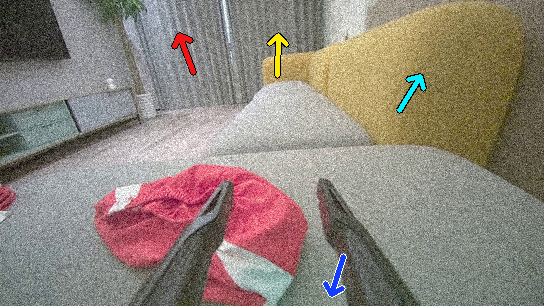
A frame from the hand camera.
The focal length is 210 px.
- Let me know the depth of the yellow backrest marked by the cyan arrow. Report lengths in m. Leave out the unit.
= 0.52
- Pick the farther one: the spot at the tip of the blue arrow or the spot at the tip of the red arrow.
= spot at the tip of the red arrow
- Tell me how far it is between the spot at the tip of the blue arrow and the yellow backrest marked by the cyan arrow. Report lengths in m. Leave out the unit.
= 0.58
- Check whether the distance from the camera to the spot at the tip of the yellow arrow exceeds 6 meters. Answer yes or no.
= no
